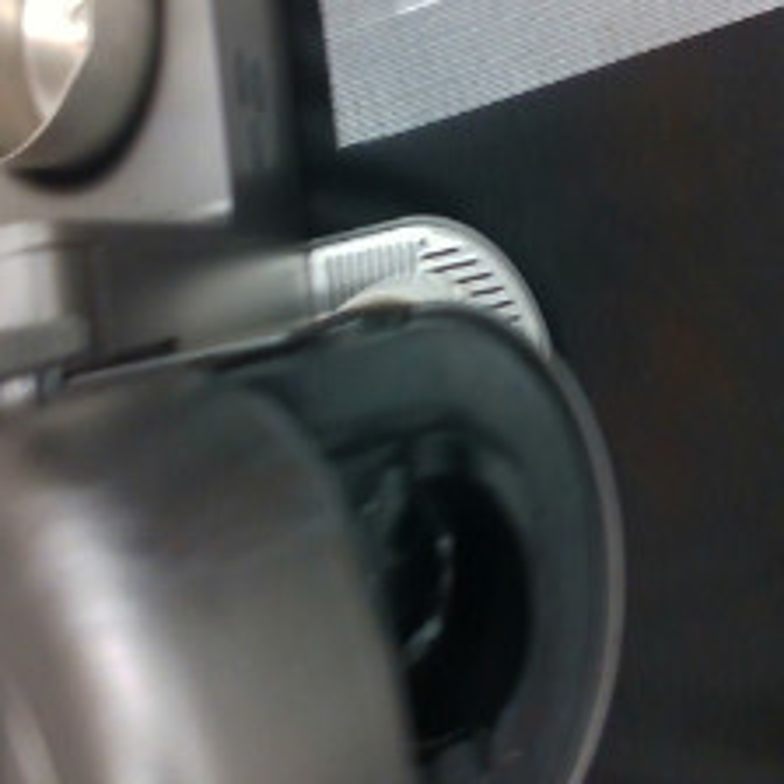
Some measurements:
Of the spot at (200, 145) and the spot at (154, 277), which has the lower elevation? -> the spot at (200, 145)
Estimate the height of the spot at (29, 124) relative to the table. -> 0.090 m
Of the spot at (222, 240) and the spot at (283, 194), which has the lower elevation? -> the spot at (283, 194)
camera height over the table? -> 0.481 m
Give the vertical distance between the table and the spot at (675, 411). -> 0.000 m
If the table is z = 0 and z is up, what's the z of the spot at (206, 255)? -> 0.164 m
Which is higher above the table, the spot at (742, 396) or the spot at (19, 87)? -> the spot at (19, 87)
